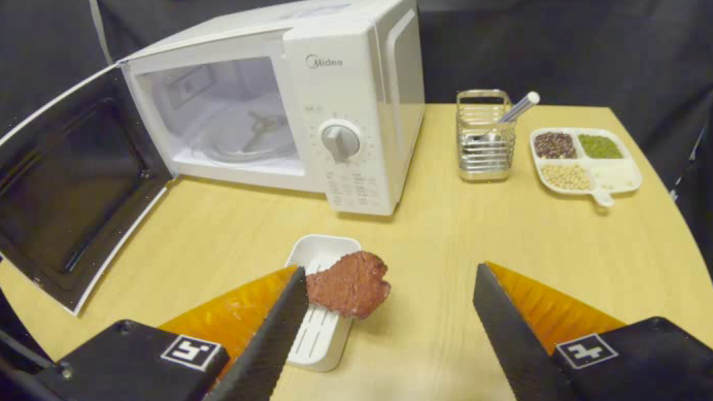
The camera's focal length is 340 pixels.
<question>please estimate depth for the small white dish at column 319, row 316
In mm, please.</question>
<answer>Roughly 273mm from the viewpoint.</answer>
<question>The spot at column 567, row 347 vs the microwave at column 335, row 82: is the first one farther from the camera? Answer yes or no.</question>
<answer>no</answer>
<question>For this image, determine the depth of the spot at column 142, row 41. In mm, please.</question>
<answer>I'd say 699mm.</answer>
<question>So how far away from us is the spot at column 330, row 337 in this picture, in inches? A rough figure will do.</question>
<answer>It's about 10in away.</answer>
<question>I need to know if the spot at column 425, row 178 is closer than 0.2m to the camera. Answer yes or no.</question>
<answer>no</answer>
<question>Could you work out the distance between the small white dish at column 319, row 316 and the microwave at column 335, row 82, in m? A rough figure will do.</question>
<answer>That's roughly 0.23m.</answer>
